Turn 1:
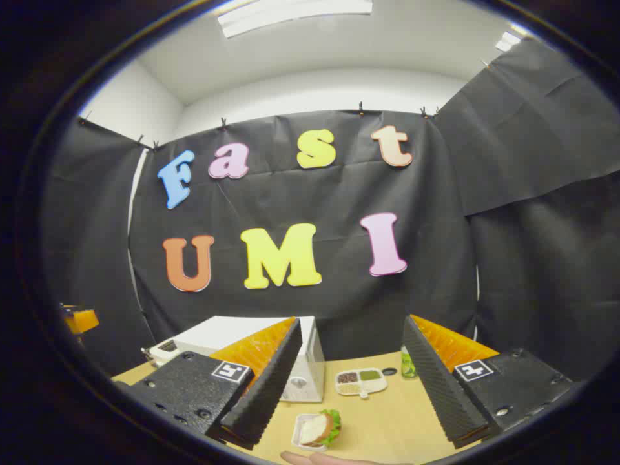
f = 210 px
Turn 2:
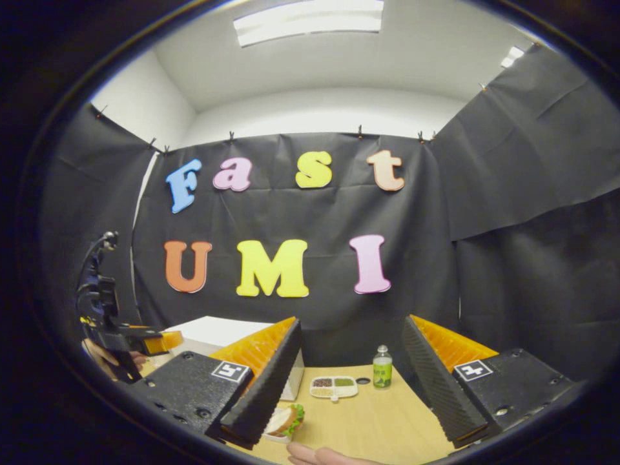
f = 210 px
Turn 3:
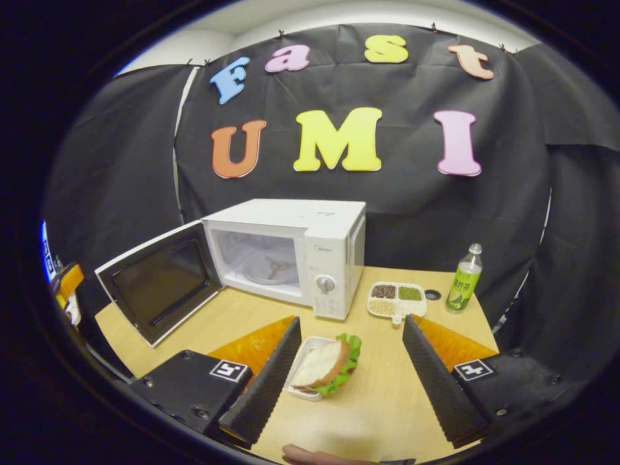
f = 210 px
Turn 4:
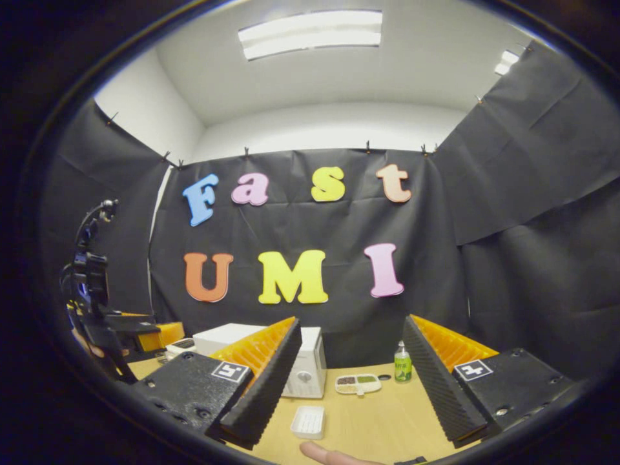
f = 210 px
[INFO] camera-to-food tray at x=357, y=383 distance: 21.6 in
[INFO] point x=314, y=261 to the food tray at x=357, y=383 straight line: 27.9 in
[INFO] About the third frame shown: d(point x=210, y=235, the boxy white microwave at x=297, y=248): 11.5 in
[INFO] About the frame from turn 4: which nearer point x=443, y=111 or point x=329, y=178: point x=329, y=178
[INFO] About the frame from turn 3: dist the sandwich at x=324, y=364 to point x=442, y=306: 16.1 in
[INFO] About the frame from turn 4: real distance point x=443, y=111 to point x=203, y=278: 111.1 in
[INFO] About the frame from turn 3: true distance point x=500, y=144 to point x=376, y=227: 26.5 in
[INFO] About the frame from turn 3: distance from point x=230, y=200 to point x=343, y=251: 31.0 in
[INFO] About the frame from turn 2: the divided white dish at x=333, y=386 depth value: 21.1 in
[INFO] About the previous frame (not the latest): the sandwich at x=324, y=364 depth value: 8.9 in
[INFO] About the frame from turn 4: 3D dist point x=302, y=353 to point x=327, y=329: 17.6 in
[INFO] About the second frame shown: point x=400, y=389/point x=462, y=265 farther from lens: point x=462, y=265
